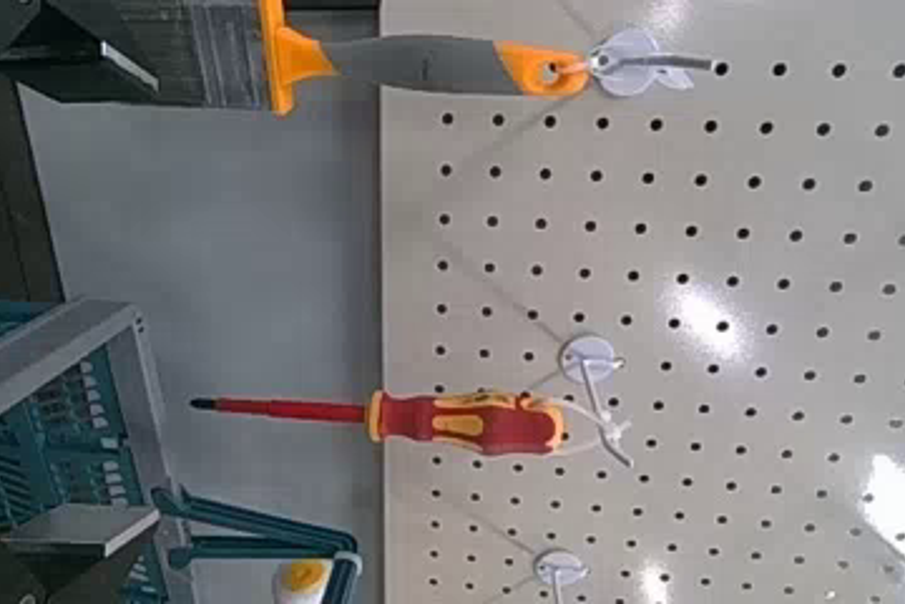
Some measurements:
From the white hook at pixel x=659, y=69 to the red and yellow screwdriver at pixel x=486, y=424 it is 20.4 centimeters.
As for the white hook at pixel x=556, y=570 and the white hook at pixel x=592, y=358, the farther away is the white hook at pixel x=556, y=570.
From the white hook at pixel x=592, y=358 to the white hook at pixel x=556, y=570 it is 17.6 centimeters.
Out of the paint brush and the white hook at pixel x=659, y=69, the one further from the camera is the white hook.
